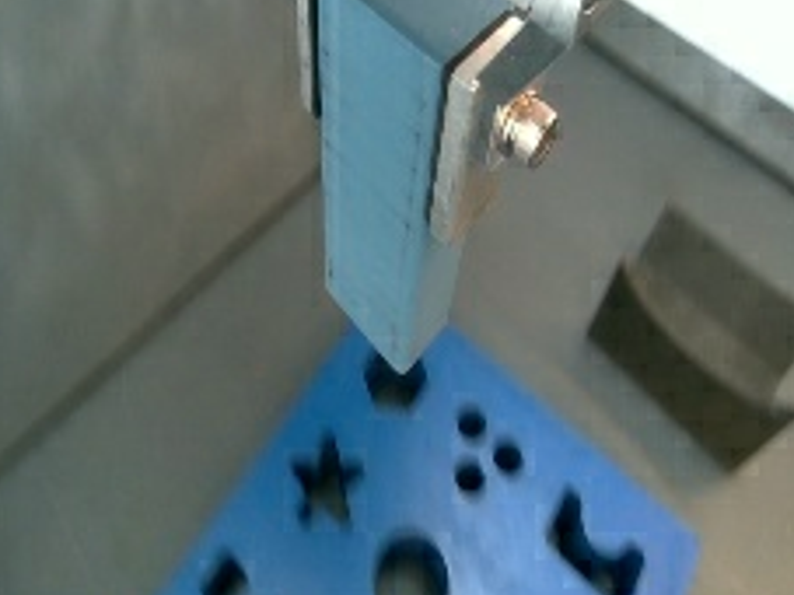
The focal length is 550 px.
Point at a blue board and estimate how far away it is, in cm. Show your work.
Position in the image: (543, 572)
Opposite edges: (222, 514), (666, 514)
Span in the image = 666 - 222 = 444 px
Physical span: about 25.8 cm
Depth = focal length * physical span / span in the image = 550 * 25.8 / 444 = 32.0 cm
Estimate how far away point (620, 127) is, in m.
0.524
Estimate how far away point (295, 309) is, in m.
0.439
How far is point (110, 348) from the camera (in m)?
0.415
